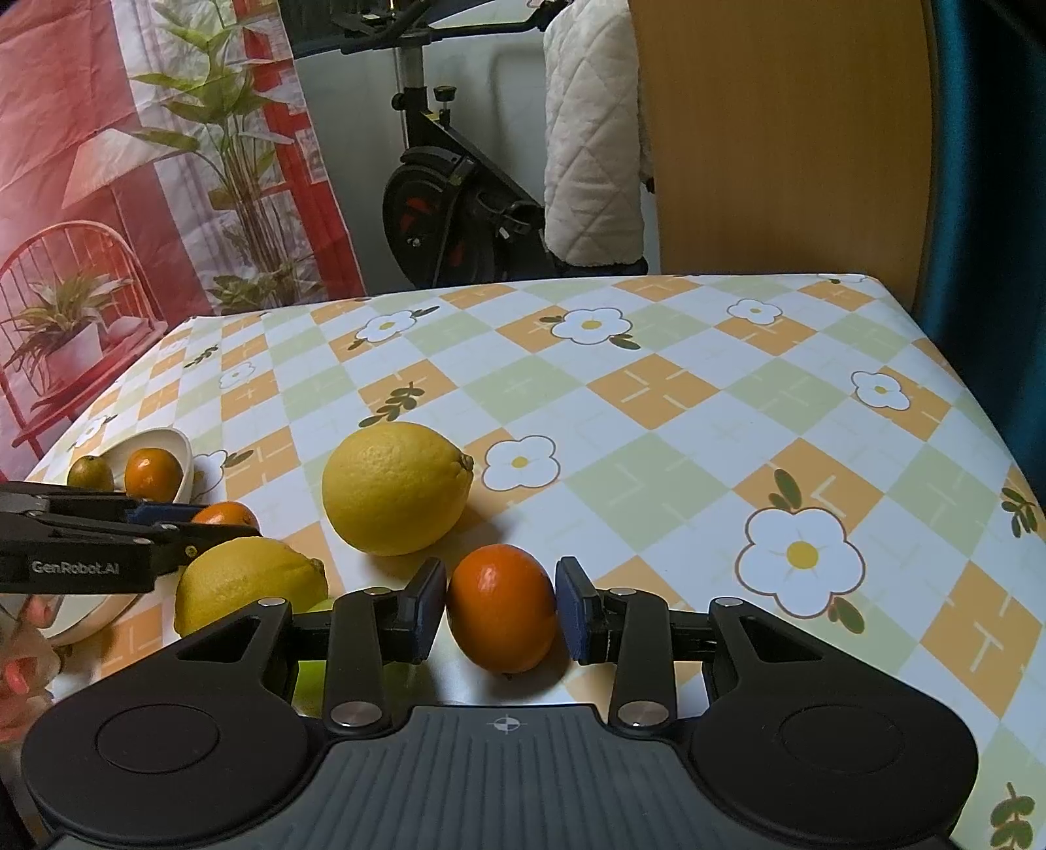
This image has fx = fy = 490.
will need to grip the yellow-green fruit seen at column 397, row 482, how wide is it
5.8cm

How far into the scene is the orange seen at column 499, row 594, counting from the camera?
13.2cm

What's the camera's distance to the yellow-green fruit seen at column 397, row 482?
18.2cm

